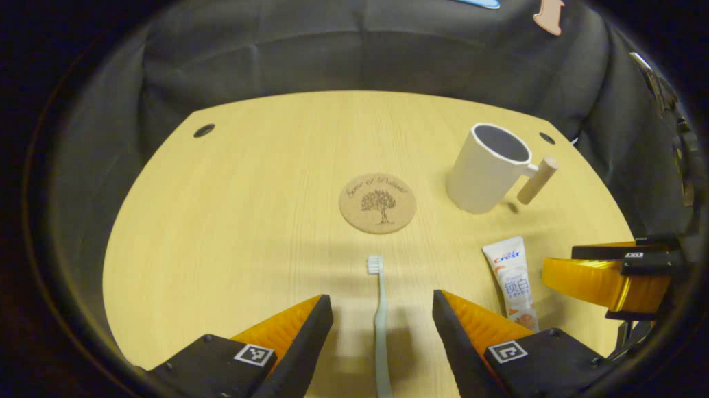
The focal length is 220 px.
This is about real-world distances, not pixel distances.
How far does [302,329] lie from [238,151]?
34.6cm

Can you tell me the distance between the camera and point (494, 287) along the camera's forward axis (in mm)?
196

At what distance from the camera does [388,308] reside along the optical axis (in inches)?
7.48

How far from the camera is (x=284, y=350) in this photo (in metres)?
0.075

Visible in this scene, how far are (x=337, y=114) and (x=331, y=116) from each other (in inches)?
0.50

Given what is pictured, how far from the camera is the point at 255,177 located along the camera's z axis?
0.298 metres

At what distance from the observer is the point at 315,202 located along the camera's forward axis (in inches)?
10.62

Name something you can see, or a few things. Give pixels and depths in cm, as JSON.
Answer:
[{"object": "pale toothbrush", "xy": [380, 329], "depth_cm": 17.0}, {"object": "toothpaste", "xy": [512, 281], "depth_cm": 17.4}, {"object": "wooden desktop", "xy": [236, 181], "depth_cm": 29.3}, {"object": "cup", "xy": [487, 168], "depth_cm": 20.5}, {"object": "round cork coaster", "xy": [377, 203], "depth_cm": 26.7}]

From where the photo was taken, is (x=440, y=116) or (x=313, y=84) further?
(x=313, y=84)

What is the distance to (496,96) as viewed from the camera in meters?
0.533

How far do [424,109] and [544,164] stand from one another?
1.051 ft

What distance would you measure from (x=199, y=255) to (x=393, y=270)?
0.239m

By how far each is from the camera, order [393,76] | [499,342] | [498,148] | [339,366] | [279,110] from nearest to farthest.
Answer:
[499,342] → [339,366] → [498,148] → [279,110] → [393,76]

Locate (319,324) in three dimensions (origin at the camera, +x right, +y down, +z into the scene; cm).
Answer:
(-2.4, 8.7, 11.4)

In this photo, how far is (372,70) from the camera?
0.552m

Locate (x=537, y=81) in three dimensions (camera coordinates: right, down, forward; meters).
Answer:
(0.584, -0.468, 0.432)

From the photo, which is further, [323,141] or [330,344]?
[323,141]

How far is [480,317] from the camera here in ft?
0.300
